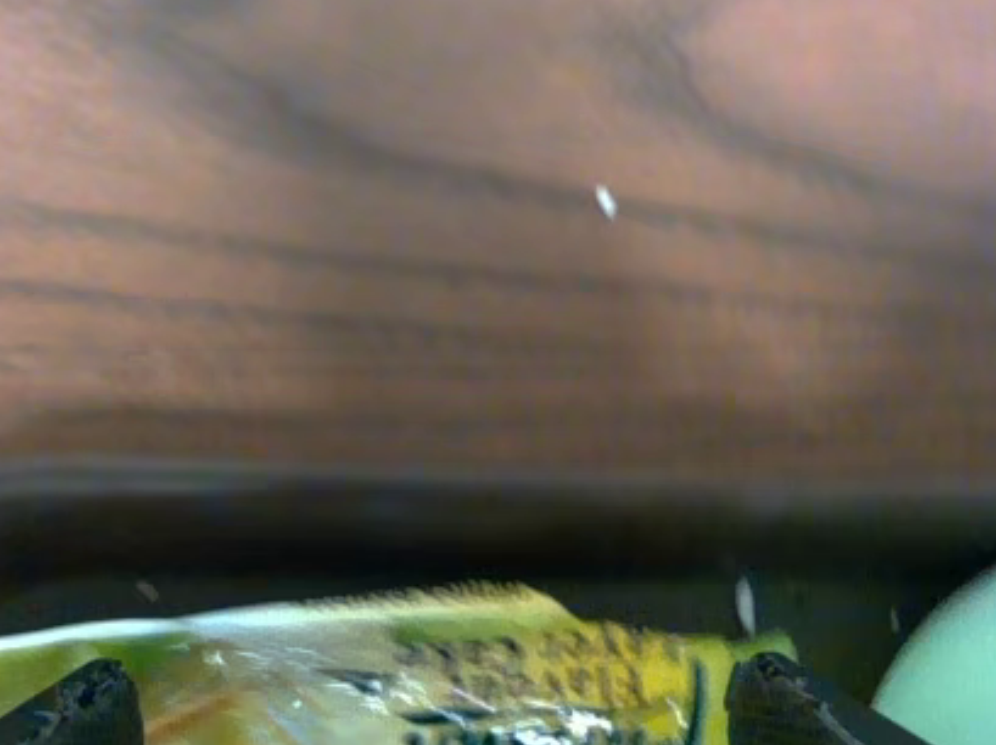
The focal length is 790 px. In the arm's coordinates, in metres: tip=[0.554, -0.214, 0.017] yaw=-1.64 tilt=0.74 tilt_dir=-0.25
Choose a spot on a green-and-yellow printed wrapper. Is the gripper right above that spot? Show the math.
Green-and-yellow printed wrapper: at (441, 721)
Going straight down, the gripper lands at: (410, 694)
Error right in the picture: about 0.004 m
Error up in the picture: about -0.004 m
Picture right, in the arm's axes = (cos(yaw), sin(yaw)) = (cos(-1.64), sin(-1.64)) = (-0.069, -0.998)
Picture up, in the arm's axes = (-sin(yaw), cos(yaw)) = (0.998, -0.069)
Move = error right * picture right + error up * picture up = 0.004 * (-0.069, -0.998) + (-0.004) * (0.998, -0.069) = (-0.004, -0.004) m
Target = tip + move = (0.554, -0.214) + (-0.004, -0.004) = (0.550, -0.218) m
Length of the move = sqrt((-0.004)^2 + (-0.004)^2) = 0.006 m
Lined up (within 0.02 m)? 0.006 < 0.02, so yes
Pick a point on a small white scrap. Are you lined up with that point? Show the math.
Small white scrap: at (746, 590)
Going straight down, the gripper lands at: (410, 694)
Error right in the picture: about 0.054 m
Error up in the picture: about 0.015 m
Picture right, in the arm's axes = (cos(yaw), sin(yaw)) = (cos(-1.64), sin(-1.64)) = (-0.069, -0.998)
Picture up, in the arm's axes = (-sin(yaw), cos(yaw)) = (0.998, -0.069)
Move = error right * picture right + error up * picture up = 0.054 * (-0.069, -0.998) + 0.015 * (0.998, -0.069) = (0.011, -0.055) m
Target = tip + move = (0.554, -0.214) + (0.011, -0.055) = (0.565, -0.269) m
Length of the move = sqrt(0.011^2 + (-0.055)^2) = 0.056 m
Lined up (within 0.02 m)? 0.056 >= 0.02, so no
